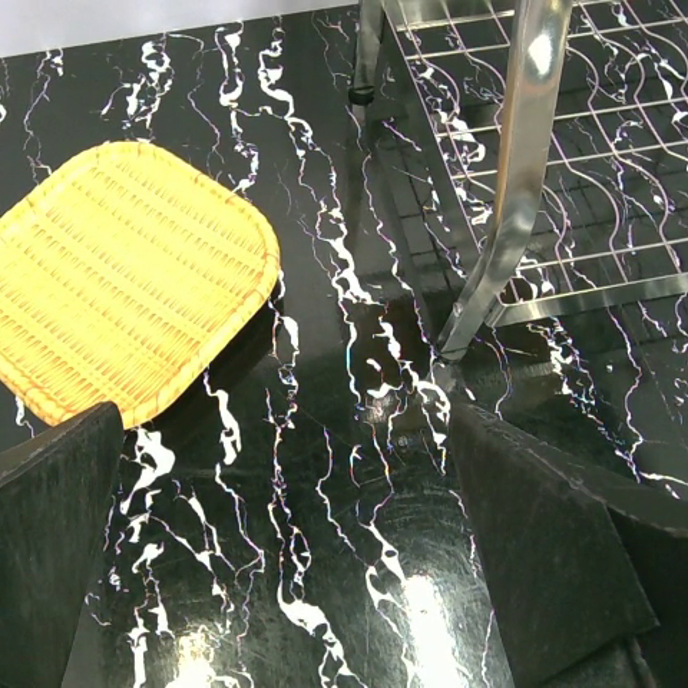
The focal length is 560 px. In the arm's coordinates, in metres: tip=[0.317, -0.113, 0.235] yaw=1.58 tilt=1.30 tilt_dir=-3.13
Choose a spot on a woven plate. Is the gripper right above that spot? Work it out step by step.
Woven plate: at (105, 290)
Spot straight below the gripper: (300, 530)
Gap right in the image ≈ -0.141 m
Gap up in the image ≈ 0.161 m
Image right, in the arm's axes = (cos(yaw), sin(yaw)) = (cos(1.58), sin(1.58)) = (-0.009, 1.000)
Image up, in the arm's axes = (-sin(yaw), cos(yaw)) = (-1.000, -0.009)
Move = gap right × image right + gap up × image up = -0.141 × (-0.009, 1.000) + 0.161 × (-1.000, -0.009) = (-0.160, -0.142) m
Target = tip + move = (0.317, -0.113) + (-0.160, -0.142) = (0.157, -0.255) m
Length of the move = √((-0.160)² + (-0.142)²) = 0.214 m
Lined up (within 0.02 m)? 0.214 ≥ 0.02, so no
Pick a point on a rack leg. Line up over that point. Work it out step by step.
Rack leg: at (510, 208)
Spot straight below the gripper: (300, 530)
Gap right in the image ≈ 0.100 m
Gap up in the image ≈ 0.125 m
Image right, in the arm's axes = (cos(yaw), sin(yaw)) = (cos(1.58), sin(1.58)) = (-0.009, 1.000)
Image up, in the arm's axes = (-sin(yaw), cos(yaw)) = (-1.000, -0.009)
Move = gap right × image right + gap up × image up = 0.100 × (-0.009, 1.000) + 0.125 × (-1.000, -0.009) = (-0.126, 0.099) m
Target = tip + move = (0.317, -0.113) + (-0.126, 0.099) = (0.191, -0.014) m
Length of the move = √((-0.126)² + 0.099²) = 0.160 m
Lined up before moving (within 0.02 m)? 0.160 ≥ 0.02, so no
